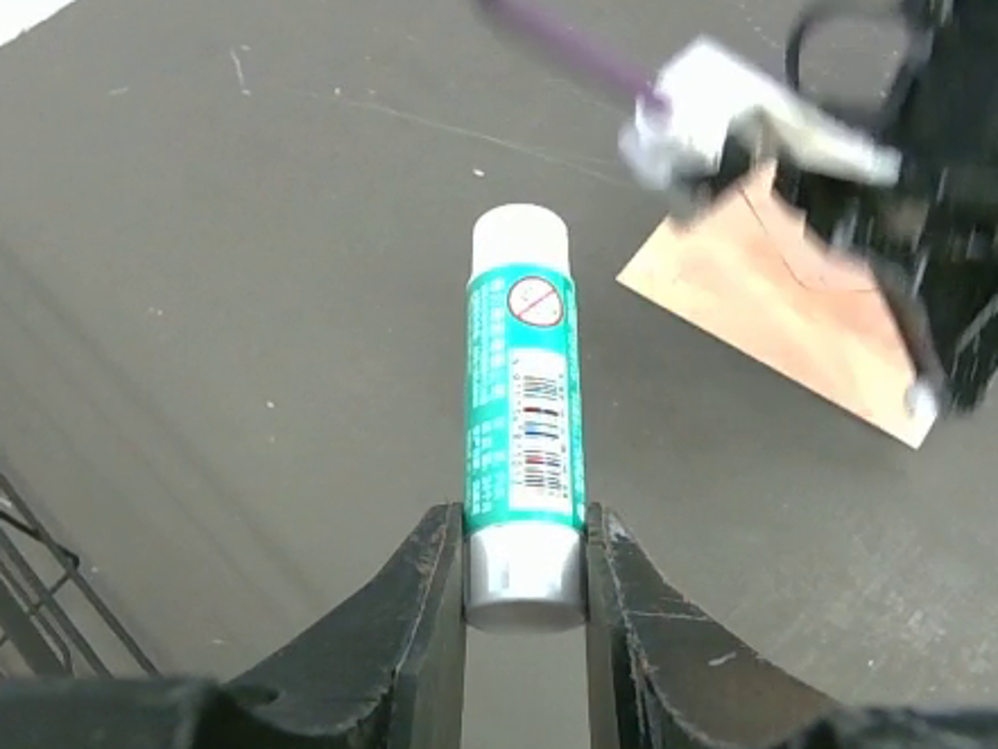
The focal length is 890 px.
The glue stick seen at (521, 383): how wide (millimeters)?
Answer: roughly 19 millimeters
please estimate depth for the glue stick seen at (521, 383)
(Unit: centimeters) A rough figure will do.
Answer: The depth is 14 centimeters.
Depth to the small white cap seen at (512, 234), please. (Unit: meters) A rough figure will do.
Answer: The depth is 0.16 meters.
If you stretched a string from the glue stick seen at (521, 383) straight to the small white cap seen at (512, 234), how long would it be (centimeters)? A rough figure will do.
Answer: Around 3 centimeters, point to point.
